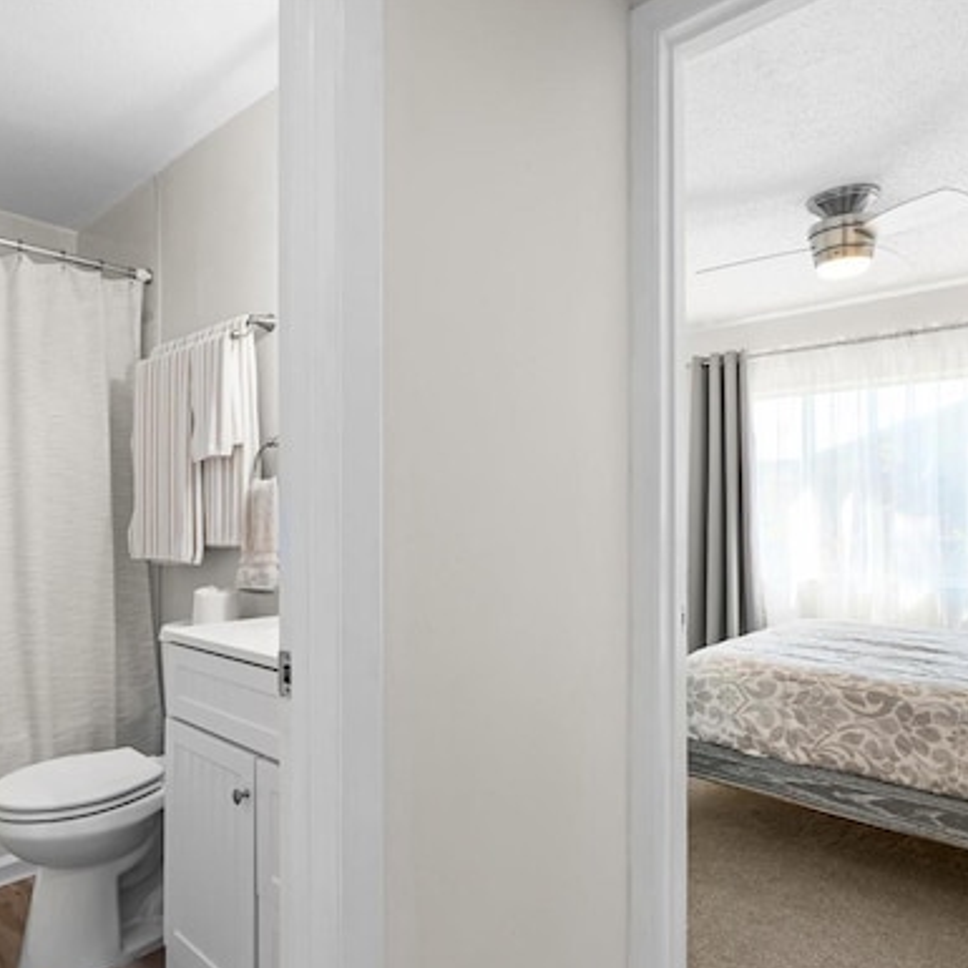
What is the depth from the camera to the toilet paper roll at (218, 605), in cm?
214.5
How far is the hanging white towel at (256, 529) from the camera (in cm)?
204.5
